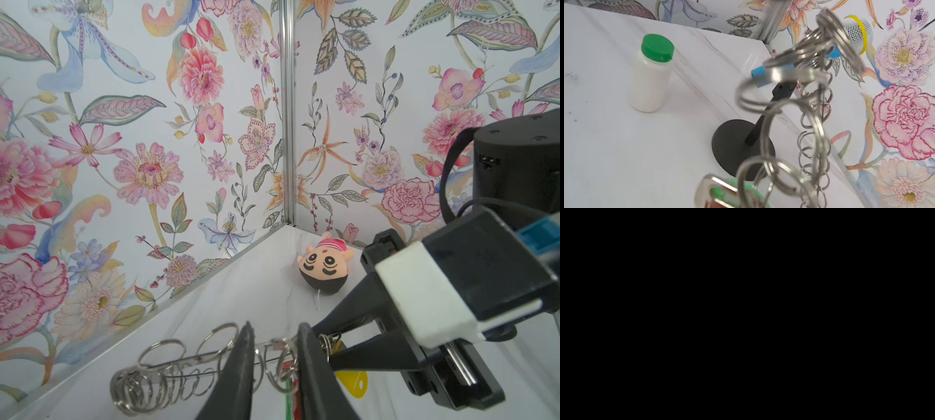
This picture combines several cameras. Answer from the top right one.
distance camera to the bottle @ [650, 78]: 389 mm
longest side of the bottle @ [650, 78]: 114 mm
